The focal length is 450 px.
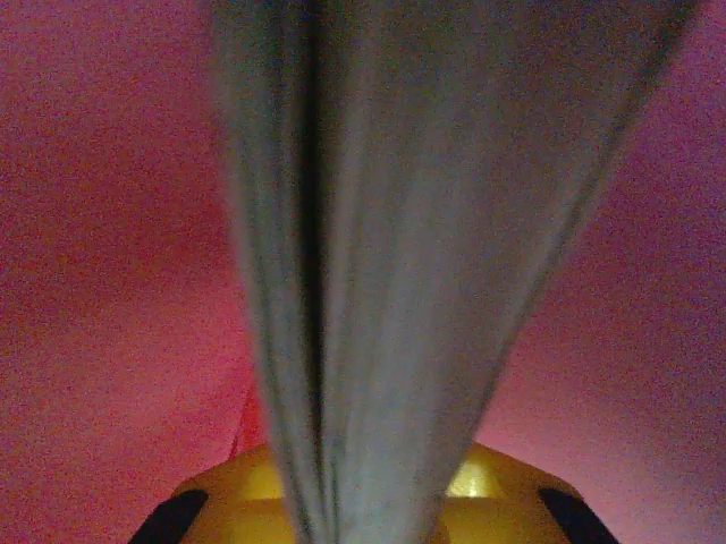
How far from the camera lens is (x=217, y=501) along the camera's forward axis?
0.200 ft

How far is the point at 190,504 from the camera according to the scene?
0.06 m

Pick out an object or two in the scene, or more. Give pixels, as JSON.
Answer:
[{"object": "thin grey sheet", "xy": [420, 228]}]

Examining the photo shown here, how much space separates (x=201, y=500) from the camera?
0.06m

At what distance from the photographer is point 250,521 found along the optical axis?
0.190ft

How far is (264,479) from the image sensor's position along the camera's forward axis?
6.8cm

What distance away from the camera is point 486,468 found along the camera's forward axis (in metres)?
0.07

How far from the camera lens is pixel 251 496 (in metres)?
0.06

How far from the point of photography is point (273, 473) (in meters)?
0.07
